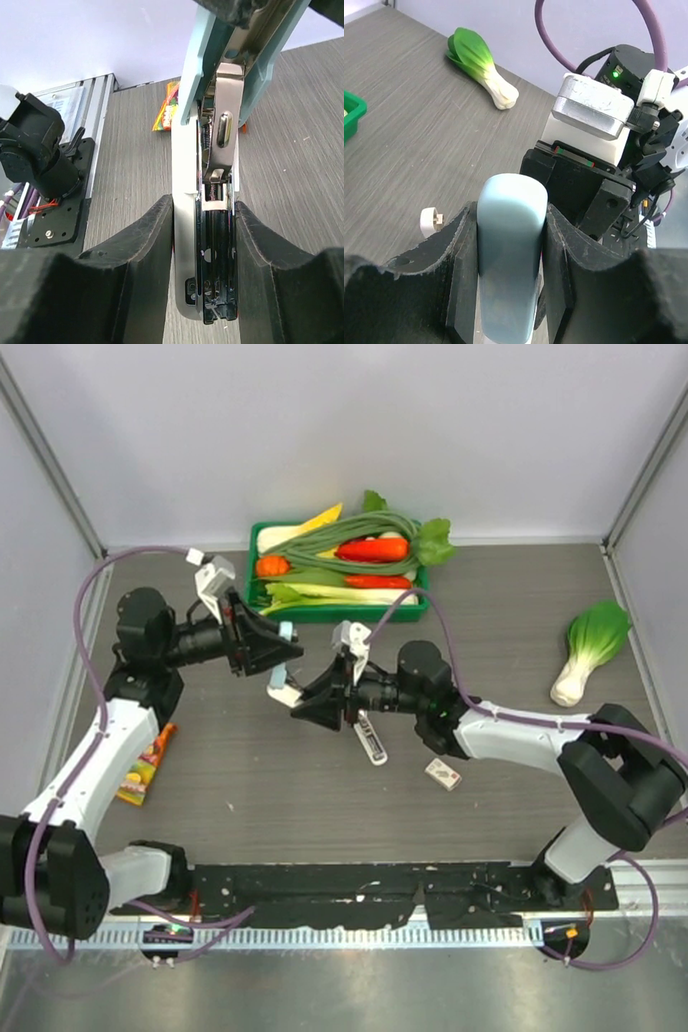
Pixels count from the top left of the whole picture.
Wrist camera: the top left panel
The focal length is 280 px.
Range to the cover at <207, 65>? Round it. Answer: About 4 in
